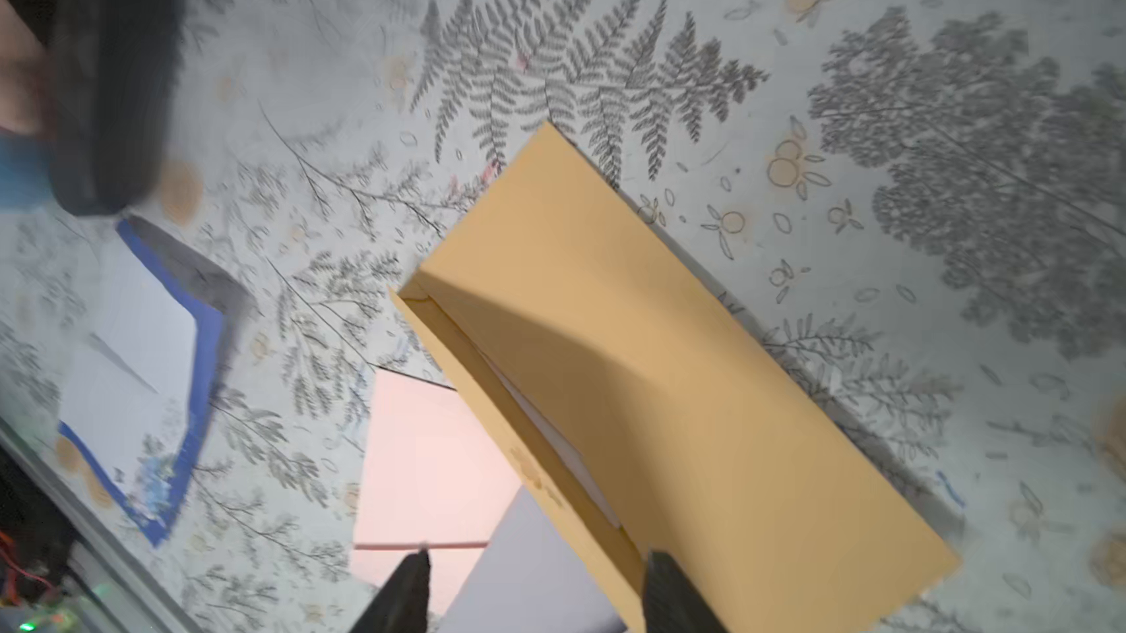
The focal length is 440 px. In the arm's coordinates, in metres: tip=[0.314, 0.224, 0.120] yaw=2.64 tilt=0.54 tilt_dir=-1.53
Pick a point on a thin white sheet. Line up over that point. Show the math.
Thin white sheet: pixel (567, 457)
Spot straight below the gripper: (606, 452)
Error right in the image: about -0.016 m
Error up in the image: about -0.003 m
Image right, in the arm's axes = (cos(yaw), sin(yaw)) = (cos(2.64), sin(2.64)) = (-0.877, 0.481)
Image up, in the arm's axes = (-sin(yaw), cos(yaw)) = (-0.481, -0.877)
Move = error right * image right + error up * image up = -0.016 * (-0.877, 0.481) + (-0.003) * (-0.481, -0.877) = (0.015, -0.005) m
Goal = tip + move = (0.314, 0.224) + (0.015, -0.005) = (0.329, 0.219) m
Length of the move = sqrt(0.015^2 + (-0.005)^2) = 0.016 m
Lined up before moving (within 0.02 m)? 0.016 < 0.02, so yes
